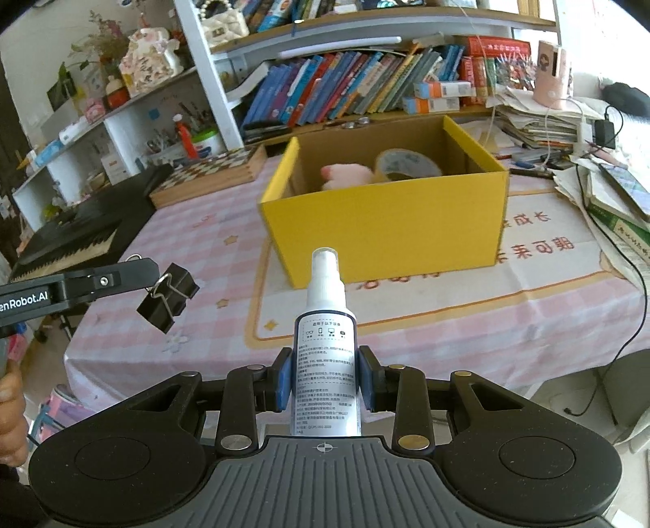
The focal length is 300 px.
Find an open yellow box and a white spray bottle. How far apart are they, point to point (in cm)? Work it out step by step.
Open yellow box: pixel (386, 232), depth ≈ 28.5 cm
White spray bottle: pixel (325, 358), depth ≈ 12.0 cm
Offset in the image plane ≈ 9.7 cm
Depth offset = 28.5 - 12.0 = 16.5 cm
Total distance = sqrt(offset in the image plane^2 + depth offset^2) = sqrt(9.7^2 + 16.5^2) = 19.1 cm
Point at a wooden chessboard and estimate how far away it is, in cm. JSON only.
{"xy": [211, 175], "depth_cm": 61.3}
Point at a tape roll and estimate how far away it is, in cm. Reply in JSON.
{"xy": [406, 165], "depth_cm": 35.4}
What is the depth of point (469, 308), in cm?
27.8
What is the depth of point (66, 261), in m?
0.621
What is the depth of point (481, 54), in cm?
57.0
